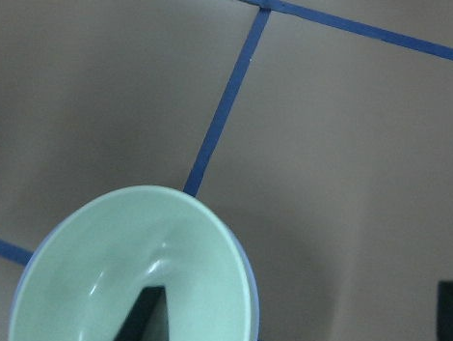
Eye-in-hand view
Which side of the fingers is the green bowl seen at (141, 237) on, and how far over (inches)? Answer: Roughly 3.6 inches left.
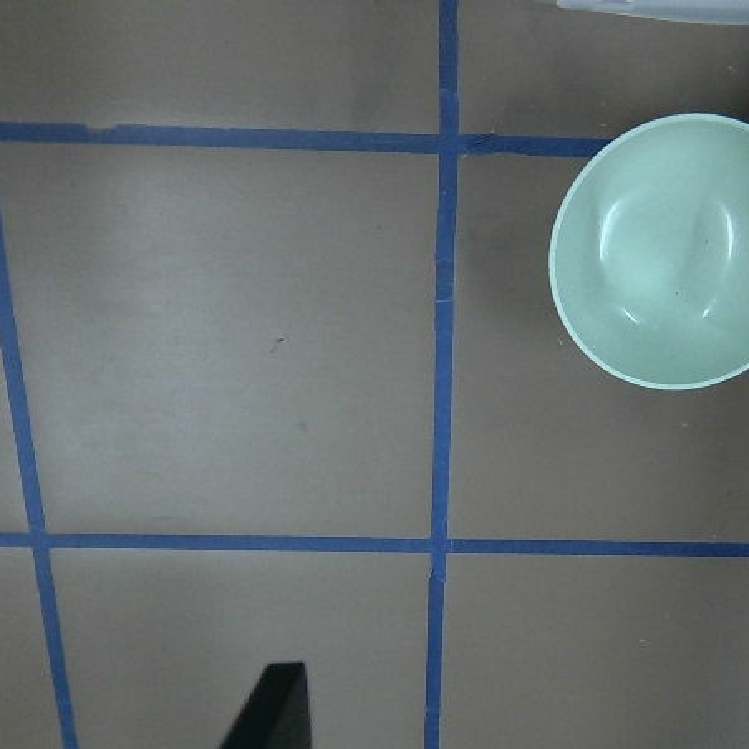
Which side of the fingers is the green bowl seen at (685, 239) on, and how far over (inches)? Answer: Roughly 4.0 inches right.
